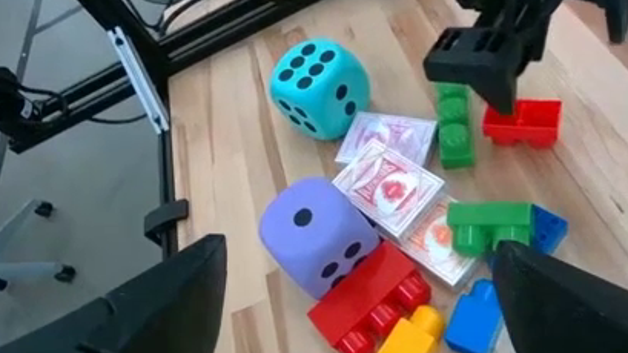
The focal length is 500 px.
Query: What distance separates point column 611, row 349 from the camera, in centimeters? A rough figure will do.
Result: 7 cm
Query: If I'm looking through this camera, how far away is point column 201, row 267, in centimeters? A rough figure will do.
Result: 9 cm
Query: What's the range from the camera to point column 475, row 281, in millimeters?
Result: 397 mm
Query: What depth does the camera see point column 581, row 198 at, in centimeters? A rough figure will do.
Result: 42 cm
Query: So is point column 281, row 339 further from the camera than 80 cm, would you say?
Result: nope
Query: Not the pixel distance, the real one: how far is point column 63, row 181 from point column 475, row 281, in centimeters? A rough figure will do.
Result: 203 cm
